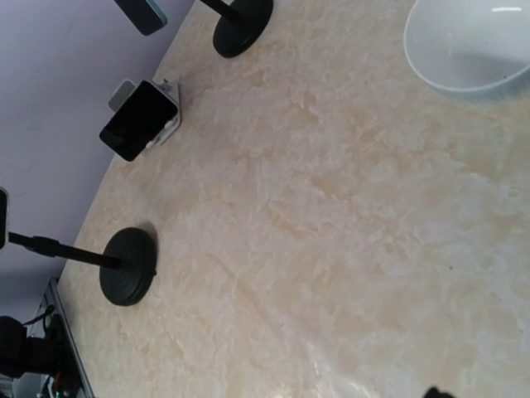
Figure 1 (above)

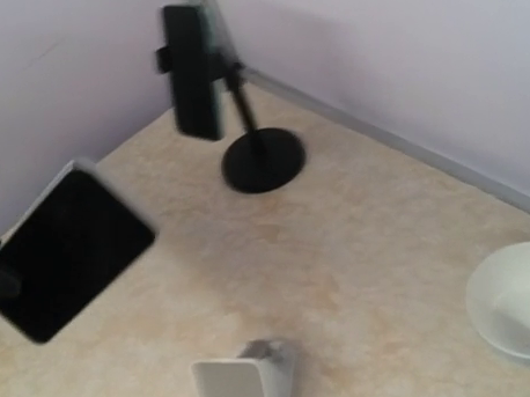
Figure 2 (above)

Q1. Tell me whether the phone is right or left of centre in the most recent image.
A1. Left.

